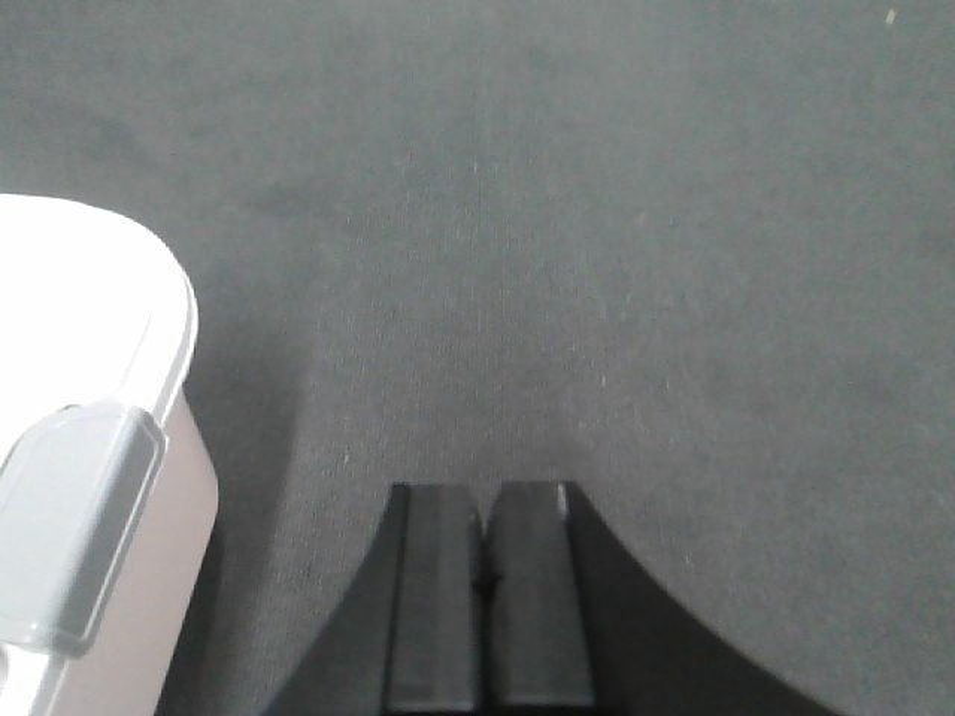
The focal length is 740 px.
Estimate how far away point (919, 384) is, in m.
0.409
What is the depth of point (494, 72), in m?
0.599
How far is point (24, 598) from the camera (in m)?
0.181
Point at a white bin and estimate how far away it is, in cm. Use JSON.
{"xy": [108, 478], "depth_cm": 20.1}
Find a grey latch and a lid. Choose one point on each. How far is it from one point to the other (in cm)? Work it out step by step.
Grey latch: at (78, 473), depth ~ 20.1 cm
Lid: at (97, 305), depth ~ 23.8 cm
Difference across the image ~ 4.9 cm
Depth difference = 23.8 - 20.1 = 3.7 cm
Distance = sqrt(difference across the image**2 + depth difference**2) = sqrt(4.9**2 + 3.7**2) = 6.1 cm
